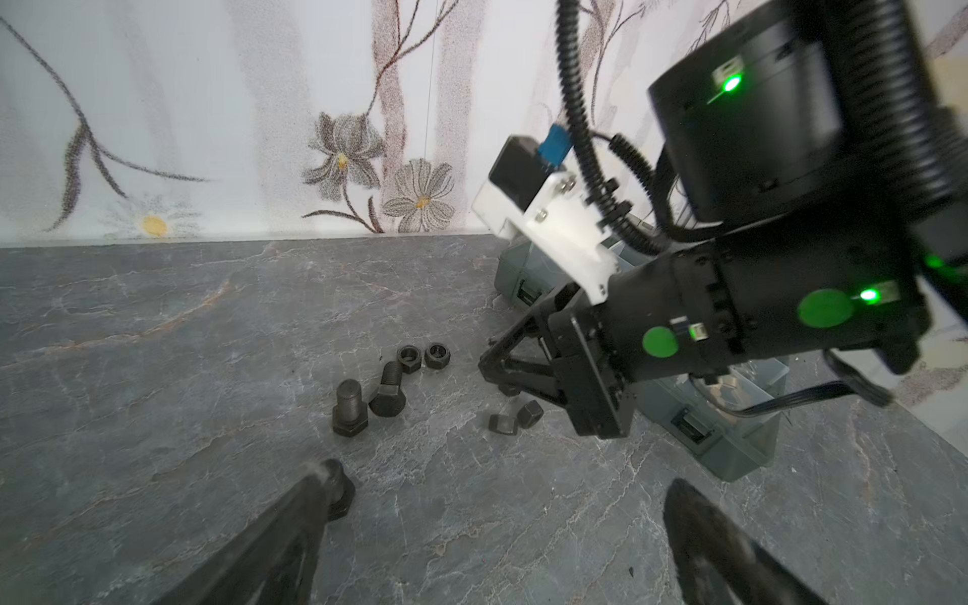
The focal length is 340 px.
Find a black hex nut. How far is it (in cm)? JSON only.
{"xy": [408, 354], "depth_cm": 30.5}
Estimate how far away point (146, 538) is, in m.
0.183
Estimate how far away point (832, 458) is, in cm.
34.9
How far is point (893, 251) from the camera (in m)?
0.113
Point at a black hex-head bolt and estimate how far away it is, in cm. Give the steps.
Location: (388, 402)
Endpoints: (381, 416), (402, 368)
Size in pixels = √((402 − 381)² + (416 − 368)²) = 52 px
True size ≈ 3.9 cm
Depth = focal length × true size / size in pixels = 340 × 3.9 / 52 = 25.5 cm
